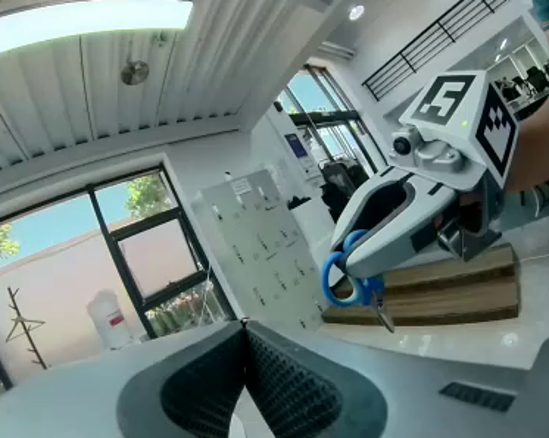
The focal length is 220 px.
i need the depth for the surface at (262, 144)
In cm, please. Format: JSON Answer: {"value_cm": 380.6}
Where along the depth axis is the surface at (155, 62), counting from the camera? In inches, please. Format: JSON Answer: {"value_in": 66.6}
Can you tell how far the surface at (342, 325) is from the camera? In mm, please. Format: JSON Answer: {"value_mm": 2452}
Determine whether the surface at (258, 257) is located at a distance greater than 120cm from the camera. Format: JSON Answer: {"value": true}
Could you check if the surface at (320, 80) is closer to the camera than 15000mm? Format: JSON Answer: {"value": true}
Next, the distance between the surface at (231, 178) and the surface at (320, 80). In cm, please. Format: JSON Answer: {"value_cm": 629.8}
